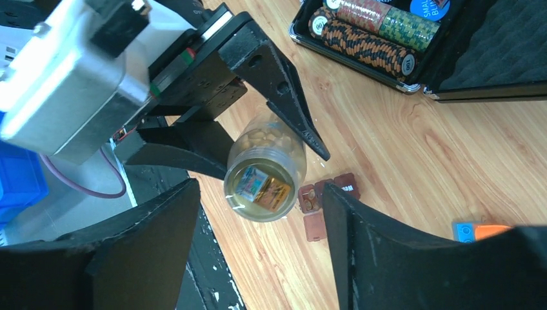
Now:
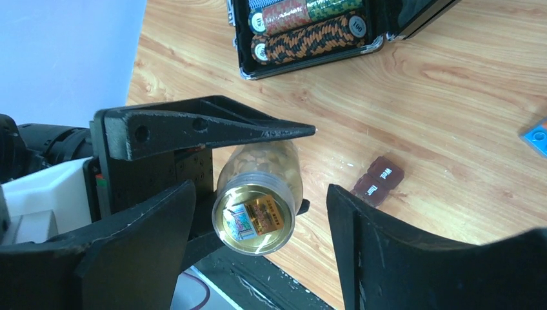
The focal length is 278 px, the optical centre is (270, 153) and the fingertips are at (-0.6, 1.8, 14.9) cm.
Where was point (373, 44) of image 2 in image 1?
[410, 86]
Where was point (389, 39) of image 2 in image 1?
[425, 91]
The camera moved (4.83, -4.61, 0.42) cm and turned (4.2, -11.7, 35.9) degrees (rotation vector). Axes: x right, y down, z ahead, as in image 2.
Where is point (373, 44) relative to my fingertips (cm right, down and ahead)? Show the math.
Match in image 1: (410, 86)
Lens distortion: small
Corrected for the turn = (410, 86) rotated by (-4.2, 11.7, -35.9) degrees = (412, 7)
Parallax in x = 412 - 373 = 39 px
Pixels from centre = 412 - 270 = 142 px
Depth = (focal length * move right - pixels from centre * move ahead) / parallax = (278 * 4.83 - 142 * 0.42) / 39 = (1342.74 - 59.64) / 39 = 1283.1 / 39 = 32.9 cm
Right of the camera = (x - centre x) * depth / focal length = (373 - 270) * 32.9 / 278 = 12.2 cm
Down from the camera = (y - centre y) * depth / focal length = (44 - 153) * 32.9 / 278 = -12.9 cm
From the fingertips = (right, down, depth) - fingertips = (12.2, -12.9, 32.9) - (-0.6, 1.8, 14.9) = (12.8, -14.7, 18.0) cm
Between the fingers? no
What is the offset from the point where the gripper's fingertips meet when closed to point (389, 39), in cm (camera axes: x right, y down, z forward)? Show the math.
Match in image 1: (425, 91)
Lens distortion: small
Corrected for the turn = (425, 91) rotated by (-4.2, 11.7, -35.9) degrees = (430, 0)
Parallax in x = 430 - 389 = 41 px
Pixels from centre = 430 - 270 = 160 px
Depth = (focal length * move right - pixels from centre * move ahead) / parallax = (278 * 4.83 - 160 * 0.42) / 41 = (1342.74 - 67.2) / 41 = 1275.54 / 41 = 31.1 cm
Right of the camera ≈ 13.4 cm
Down from the camera ≈ -12.9 cm
From the fingertips = (right, down, depth) - fingertips = (13.4, -12.9, 31.1) - (-0.6, 1.8, 14.9) = (14.0, -14.7, 16.2) cm
Between the fingers? no
